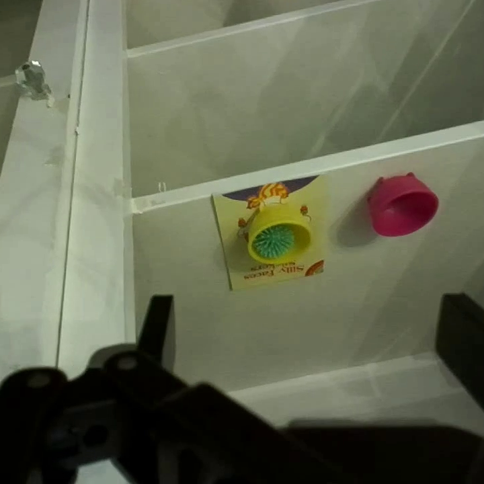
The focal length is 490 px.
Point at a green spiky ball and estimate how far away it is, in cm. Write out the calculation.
Position in the image: (275, 239)
Endpoints: (255, 251), (293, 233)
Size in pixels = √((293 − 255)² + (251 − 233)²) = 42 px
Physical size ≈ 3.8 cm
Distance from the camera = focal length × physical size / size in pixels = 490 × 3.8 / 42 = 44.3 cm
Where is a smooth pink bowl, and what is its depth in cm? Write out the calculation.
Position in the image: (403, 200)
Endpoints: (370, 210), (437, 198)
Size in pixels = √((437 − 370)² + (210 − 198)²) = 68 px
Physical size ≈ 5.8 cm
Distance from the camera = focal length × physical size / size in pixels = 490 × 5.8 / 68 = 41.8 cm
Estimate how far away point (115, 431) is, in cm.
11.5
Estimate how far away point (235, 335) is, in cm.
62.1
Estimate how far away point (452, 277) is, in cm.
59.1
